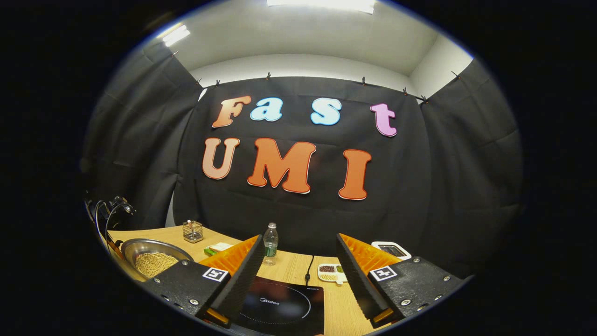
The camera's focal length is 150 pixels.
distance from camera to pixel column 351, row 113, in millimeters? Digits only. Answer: 788
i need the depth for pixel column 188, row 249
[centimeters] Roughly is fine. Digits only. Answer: 42
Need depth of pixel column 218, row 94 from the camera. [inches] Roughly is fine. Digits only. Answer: 37
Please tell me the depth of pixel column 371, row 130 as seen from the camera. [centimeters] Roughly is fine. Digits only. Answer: 76
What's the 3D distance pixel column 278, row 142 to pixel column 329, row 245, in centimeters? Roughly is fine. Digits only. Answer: 71
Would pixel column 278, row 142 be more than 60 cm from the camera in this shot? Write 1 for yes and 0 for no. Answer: 1
